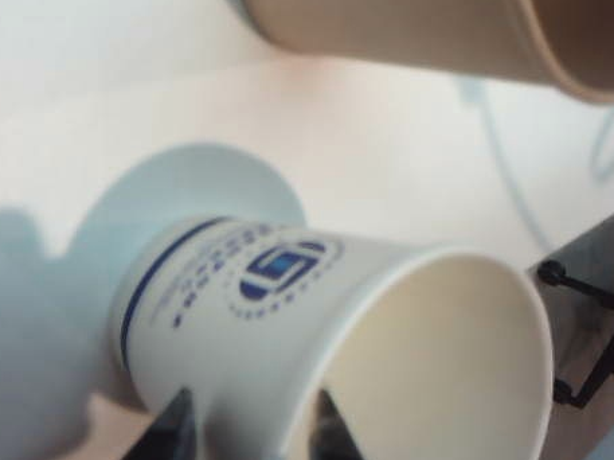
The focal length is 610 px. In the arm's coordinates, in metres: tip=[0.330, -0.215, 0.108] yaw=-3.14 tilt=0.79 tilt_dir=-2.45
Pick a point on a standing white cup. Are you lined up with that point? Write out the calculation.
Standing white cup: pixel (329, 343)
Spot straight below the gripper: (254, 413)
Offset right in the picture ≈ 0.008 m
Offset up in the picture ≈ 0.011 m
Picture right, in the arm's axes = (cos(yaw), sin(yaw)) = (cos(-3.14), sin(-3.14)) = (-1.000, -0.002)
Picture up, in the arm's axes = (-sin(yaw), cos(yaw)) = (0.002, -1.000)
Move = offset right · picture right + offset up · picture up = 0.008 · (-1.000, -0.002) + 0.011 · (0.002, -1.000) = (-0.008, -0.011) m
Target = tip + move = (0.330, -0.215) + (-0.008, -0.011) = (0.322, -0.226) m
Length of the move = √((-0.008)² + (-0.011)²) = 0.014 m
Lined up (within 0.02 m)? 0.014 < 0.02, so yes
